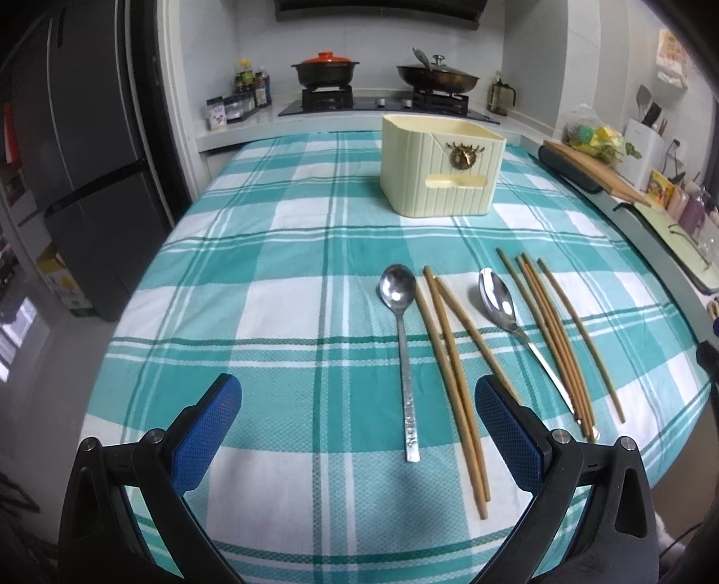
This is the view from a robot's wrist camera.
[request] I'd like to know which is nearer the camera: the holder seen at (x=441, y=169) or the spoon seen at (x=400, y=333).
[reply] That's the spoon.
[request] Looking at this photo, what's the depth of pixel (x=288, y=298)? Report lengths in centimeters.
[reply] Roughly 26.4 centimeters from the viewpoint.
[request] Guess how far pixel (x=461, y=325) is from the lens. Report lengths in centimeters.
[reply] Estimated at 24.0 centimeters.
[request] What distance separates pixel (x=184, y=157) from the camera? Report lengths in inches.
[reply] Approximately 23.8 inches.
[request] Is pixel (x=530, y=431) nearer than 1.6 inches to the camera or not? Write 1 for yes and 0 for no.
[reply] 0
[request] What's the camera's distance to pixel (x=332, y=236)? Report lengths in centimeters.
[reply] 33.2 centimeters or so.
